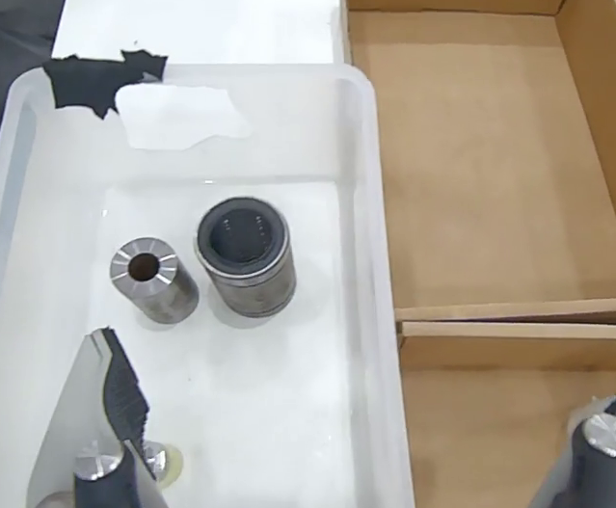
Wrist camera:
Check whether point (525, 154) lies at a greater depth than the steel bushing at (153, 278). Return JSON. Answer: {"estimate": true}
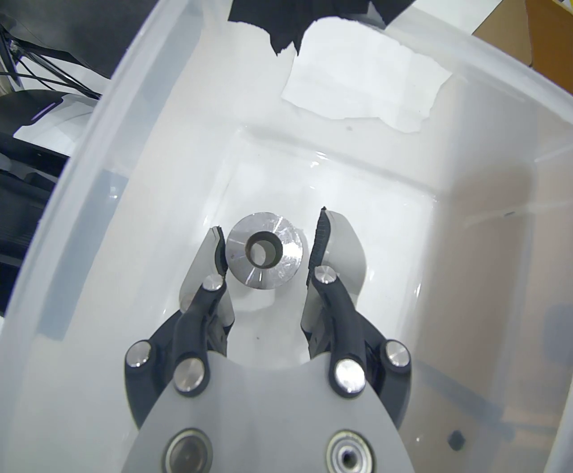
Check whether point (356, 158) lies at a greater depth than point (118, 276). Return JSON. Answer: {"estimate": true}
